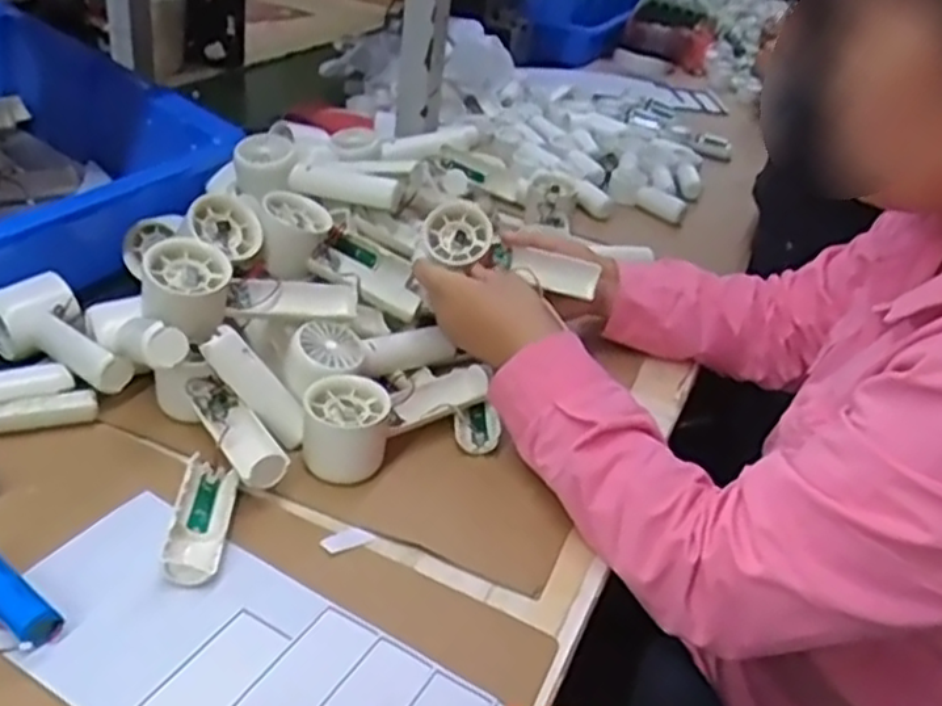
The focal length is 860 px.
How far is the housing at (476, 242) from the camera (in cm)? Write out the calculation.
Opposite edges: (423, 222), (598, 281)
Actual span ≈ 15.3 cm
Span in the image = √((598 − 423)² + (281 − 222)²) = 185 px
Distance from the camera = focal length × actual span ÷ span in the image = 860 × 15.3 ÷ 185 = 71.1 cm
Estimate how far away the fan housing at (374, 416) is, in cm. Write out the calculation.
Opposite edges: (303, 412), (486, 397)
Actual span ≈ 13.3 cm
Span in the image = √((486 − 303)² + (412 − 397)²) = 184 px
Distance from the camera = focal length × actual span ÷ span in the image = 860 × 13.3 ÷ 184 = 62.2 cm
